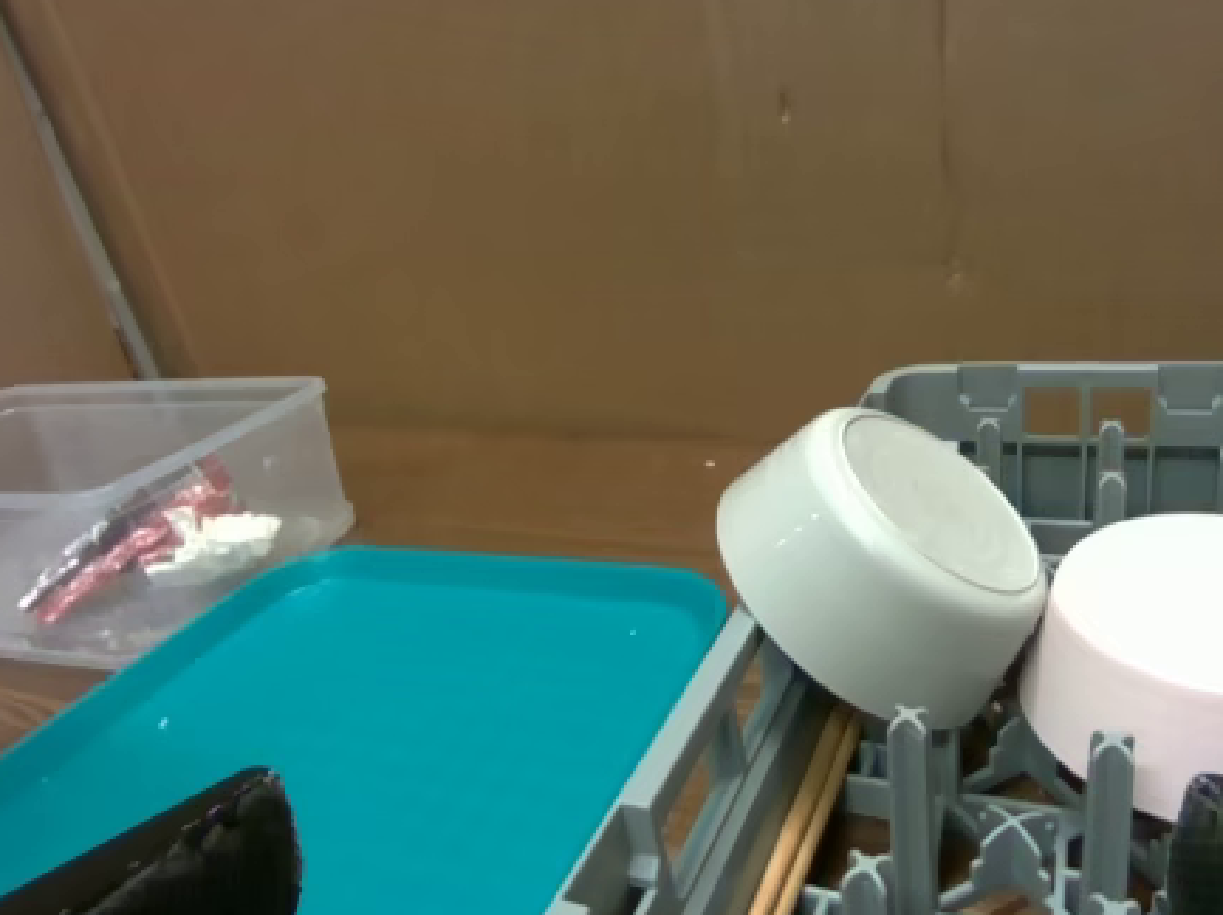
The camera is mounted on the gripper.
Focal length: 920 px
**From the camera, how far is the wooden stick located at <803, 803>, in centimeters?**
about 30.3 cm

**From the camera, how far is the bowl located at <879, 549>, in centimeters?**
about 26.7 cm

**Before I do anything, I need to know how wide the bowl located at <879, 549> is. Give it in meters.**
about 0.100 m

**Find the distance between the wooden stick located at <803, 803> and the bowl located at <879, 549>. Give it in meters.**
about 0.096 m

